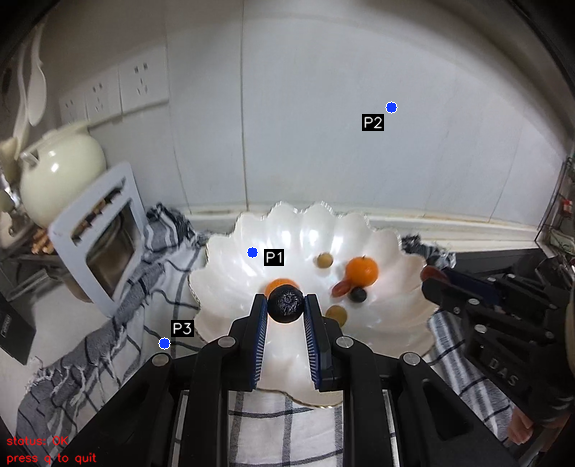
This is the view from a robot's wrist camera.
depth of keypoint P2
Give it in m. 0.252 m
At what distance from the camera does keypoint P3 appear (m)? 0.223 m
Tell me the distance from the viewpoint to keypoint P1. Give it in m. 0.302 m
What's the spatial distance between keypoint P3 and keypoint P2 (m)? 0.444 m
